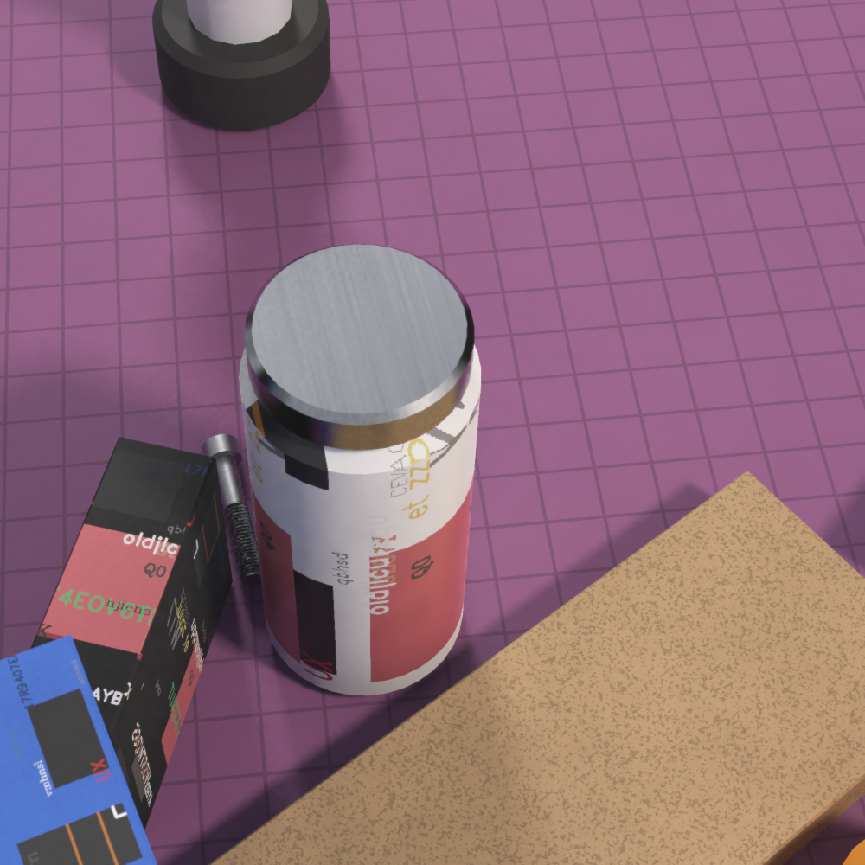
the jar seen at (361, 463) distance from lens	44.7 centimetres.
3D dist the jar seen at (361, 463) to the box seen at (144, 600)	8.5 centimetres.
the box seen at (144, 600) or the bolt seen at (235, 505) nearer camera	The box.
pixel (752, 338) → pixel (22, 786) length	36.9 centimetres.
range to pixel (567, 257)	66.2 centimetres.
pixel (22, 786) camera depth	34.7 centimetres.
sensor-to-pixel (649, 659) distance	53.8 centimetres.
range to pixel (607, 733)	52.4 centimetres.
